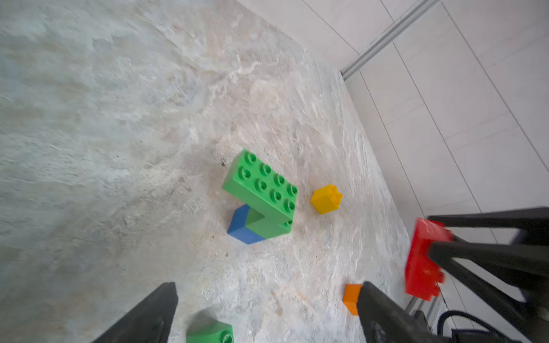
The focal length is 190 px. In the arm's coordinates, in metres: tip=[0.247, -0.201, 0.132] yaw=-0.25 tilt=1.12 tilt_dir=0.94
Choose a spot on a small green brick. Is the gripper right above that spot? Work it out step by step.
Small green brick: at (260, 187)
Spot straight below the gripper: (188, 293)
Gap right in the image ≈ 0.010 m
Gap up in the image ≈ 0.066 m
Image right, in the arm's axes = (cos(yaw), sin(yaw)) = (cos(-0.25), sin(-0.25)) = (0.969, -0.247)
Image up, in the arm's axes = (-sin(yaw), cos(yaw)) = (0.247, 0.969)
Move = gap right × image right + gap up × image up = 0.010 × (0.969, -0.247) + 0.066 × (0.247, 0.969) = (0.026, 0.061) m
New position = tip + move = (0.247, -0.201) + (0.026, 0.061) = (0.273, -0.140) m
Length of the move = √(0.026² + 0.061²) = 0.066 m
Lined up (within 0.02 m)? 0.066 ≥ 0.02, so no
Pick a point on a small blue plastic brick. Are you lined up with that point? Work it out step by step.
Small blue plastic brick: at (244, 235)
Spot straight below the gripper: (188, 293)
Gap right in the image ≈ 0.045 m
Gap up in the image ≈ 0.053 m
Image right, in the arm's axes = (cos(yaw), sin(yaw)) = (cos(-0.25), sin(-0.25)) = (0.969, -0.247)
Image up, in the arm's axes = (-sin(yaw), cos(yaw)) = (0.247, 0.969)
Move = gap right × image right + gap up × image up = 0.045 × (0.969, -0.247) + 0.053 × (0.247, 0.969) = (0.057, 0.040) m
New position = tip + move = (0.247, -0.201) + (0.057, 0.040) = (0.304, -0.161) m
Length of the move = √(0.057² + 0.040²) = 0.070 m
Lined up (within 0.02 m)? 0.070 ≥ 0.02, so no
